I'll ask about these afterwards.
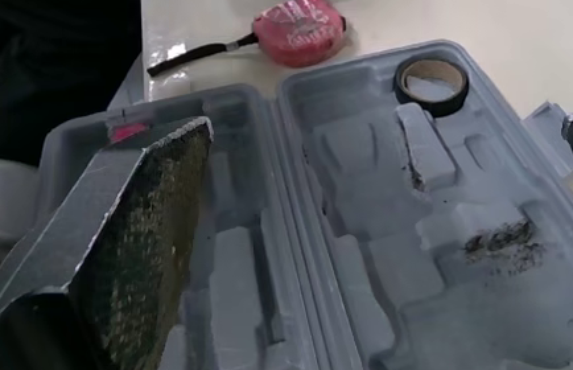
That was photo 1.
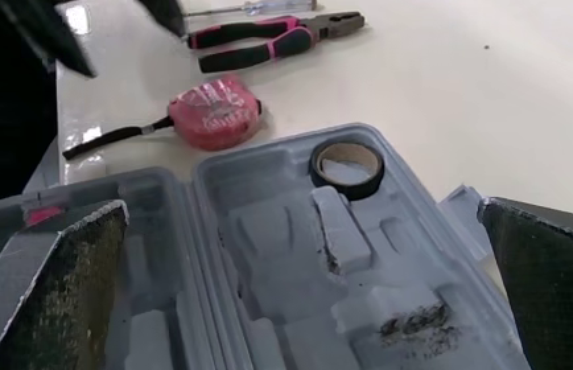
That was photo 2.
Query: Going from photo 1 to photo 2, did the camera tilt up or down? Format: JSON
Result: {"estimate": "up"}
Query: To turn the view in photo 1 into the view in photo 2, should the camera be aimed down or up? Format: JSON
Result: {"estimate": "up"}
